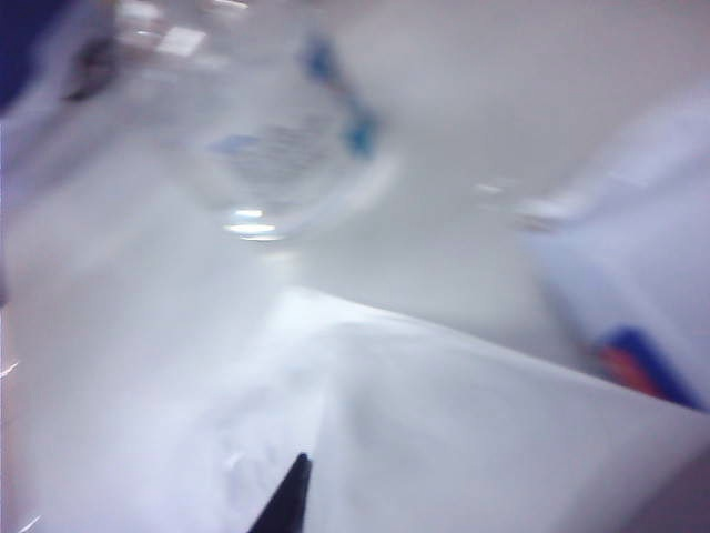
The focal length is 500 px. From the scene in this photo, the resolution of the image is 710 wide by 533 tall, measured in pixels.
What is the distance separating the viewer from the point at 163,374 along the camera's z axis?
0.22 meters

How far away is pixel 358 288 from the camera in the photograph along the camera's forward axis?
0.20m

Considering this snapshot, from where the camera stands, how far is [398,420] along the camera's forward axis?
15.6 centimetres

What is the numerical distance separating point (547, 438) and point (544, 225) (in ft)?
0.26

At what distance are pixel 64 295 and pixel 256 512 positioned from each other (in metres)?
0.21

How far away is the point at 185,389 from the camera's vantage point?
212 millimetres

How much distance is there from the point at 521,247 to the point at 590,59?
106mm

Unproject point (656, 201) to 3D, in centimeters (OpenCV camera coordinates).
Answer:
(9.9, -2.1, 17.0)

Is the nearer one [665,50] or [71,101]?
[665,50]

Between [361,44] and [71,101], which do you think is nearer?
[361,44]

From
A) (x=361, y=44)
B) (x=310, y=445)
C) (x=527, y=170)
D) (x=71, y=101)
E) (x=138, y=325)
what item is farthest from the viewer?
(x=71, y=101)

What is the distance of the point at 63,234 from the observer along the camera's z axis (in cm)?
35.1

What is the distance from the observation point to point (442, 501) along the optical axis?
138 millimetres

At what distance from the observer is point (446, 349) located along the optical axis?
166 mm

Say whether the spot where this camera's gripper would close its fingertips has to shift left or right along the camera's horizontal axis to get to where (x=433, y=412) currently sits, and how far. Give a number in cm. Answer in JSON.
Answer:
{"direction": "right", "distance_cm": 3.1}

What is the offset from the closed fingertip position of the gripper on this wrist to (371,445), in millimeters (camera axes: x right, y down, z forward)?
(12, 18, 59)

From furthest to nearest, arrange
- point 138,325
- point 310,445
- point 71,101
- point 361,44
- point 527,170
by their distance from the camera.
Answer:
1. point 71,101
2. point 361,44
3. point 138,325
4. point 527,170
5. point 310,445

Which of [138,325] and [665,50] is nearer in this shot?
[665,50]

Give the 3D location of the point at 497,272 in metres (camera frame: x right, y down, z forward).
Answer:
(0.048, 0.003, 0.179)

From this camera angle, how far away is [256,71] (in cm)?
20.2

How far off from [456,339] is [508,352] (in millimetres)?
18

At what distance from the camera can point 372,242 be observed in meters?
0.22

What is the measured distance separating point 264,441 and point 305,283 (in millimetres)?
69

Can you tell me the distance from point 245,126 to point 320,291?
74 mm

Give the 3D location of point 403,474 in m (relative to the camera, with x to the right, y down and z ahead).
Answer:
(0.012, 0.060, 0.146)

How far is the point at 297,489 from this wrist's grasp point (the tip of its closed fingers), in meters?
0.01

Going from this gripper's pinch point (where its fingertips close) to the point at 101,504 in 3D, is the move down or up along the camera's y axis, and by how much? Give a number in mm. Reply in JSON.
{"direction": "down", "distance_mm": 56}
